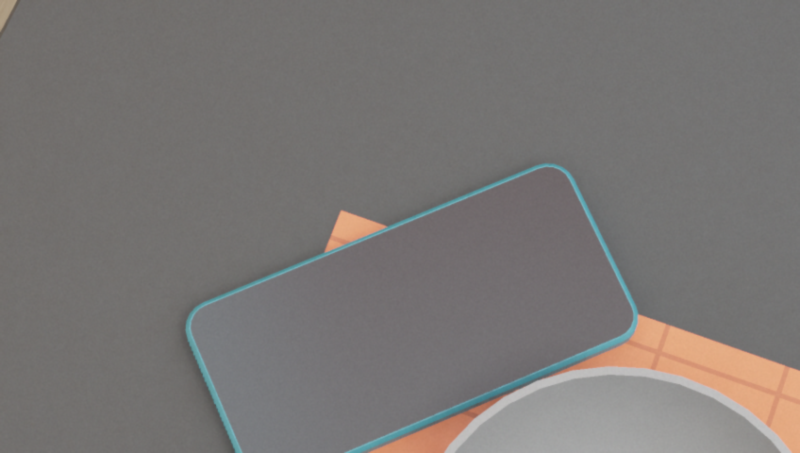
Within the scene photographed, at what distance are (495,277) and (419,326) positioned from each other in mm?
35

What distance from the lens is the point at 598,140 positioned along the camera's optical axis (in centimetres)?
98.1

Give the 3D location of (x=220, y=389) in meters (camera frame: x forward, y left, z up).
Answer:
(0.939, 0.067, -0.061)

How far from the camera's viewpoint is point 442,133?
3.222 feet

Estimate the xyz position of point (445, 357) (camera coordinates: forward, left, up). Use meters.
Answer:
(0.943, -0.017, -0.049)

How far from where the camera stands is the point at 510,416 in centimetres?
89.7

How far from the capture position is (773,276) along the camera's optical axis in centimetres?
96.3

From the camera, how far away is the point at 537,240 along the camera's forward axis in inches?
37.72

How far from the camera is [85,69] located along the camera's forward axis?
99.1 cm

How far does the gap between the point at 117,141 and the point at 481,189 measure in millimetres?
143

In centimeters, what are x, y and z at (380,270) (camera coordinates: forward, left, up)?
(95.4, 0.7, -1.7)

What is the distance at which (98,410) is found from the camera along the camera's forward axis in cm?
94.5

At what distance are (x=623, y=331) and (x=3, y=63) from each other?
265mm

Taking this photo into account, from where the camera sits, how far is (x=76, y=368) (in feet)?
3.118

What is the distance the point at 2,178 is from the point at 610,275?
0.779ft

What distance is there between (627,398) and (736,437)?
0.041 metres

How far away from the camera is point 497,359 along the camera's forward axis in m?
0.943

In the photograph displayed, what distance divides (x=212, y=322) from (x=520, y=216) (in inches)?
4.87
